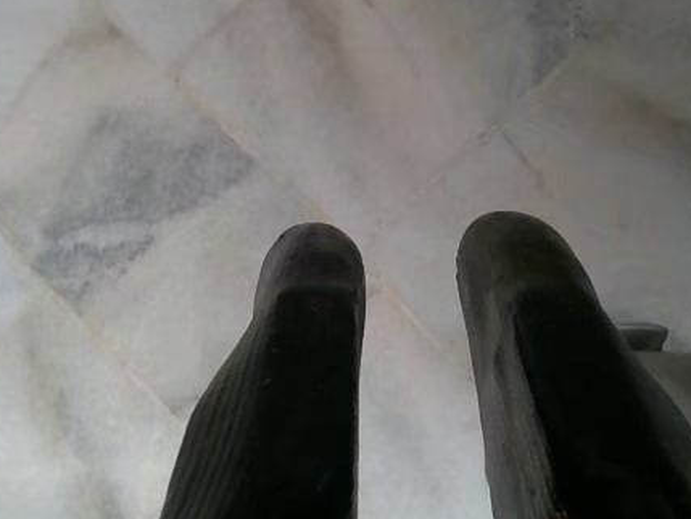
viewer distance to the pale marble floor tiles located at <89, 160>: 695 mm.
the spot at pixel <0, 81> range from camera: 713 mm.
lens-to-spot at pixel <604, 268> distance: 624 mm.
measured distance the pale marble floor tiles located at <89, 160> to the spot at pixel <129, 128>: 55 mm.
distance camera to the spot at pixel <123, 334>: 688 mm.
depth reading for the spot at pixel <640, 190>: 621 mm.
